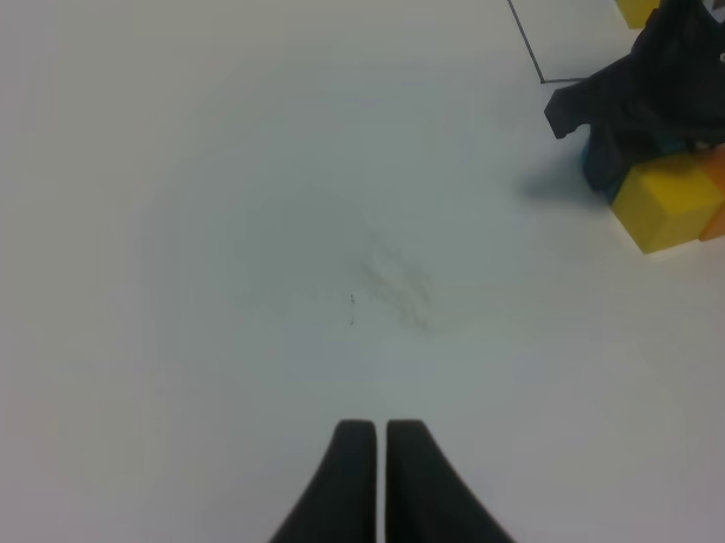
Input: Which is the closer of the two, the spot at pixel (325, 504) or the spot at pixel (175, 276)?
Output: spot at pixel (325, 504)
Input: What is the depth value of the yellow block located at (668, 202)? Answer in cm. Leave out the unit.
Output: 36.9
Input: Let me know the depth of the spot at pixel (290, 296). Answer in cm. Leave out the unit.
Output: 36.1
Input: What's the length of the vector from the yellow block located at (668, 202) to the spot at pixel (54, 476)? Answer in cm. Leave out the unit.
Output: 31.7
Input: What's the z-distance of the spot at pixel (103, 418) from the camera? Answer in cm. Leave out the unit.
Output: 32.1
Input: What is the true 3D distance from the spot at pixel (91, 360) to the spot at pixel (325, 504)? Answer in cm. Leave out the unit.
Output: 27.6
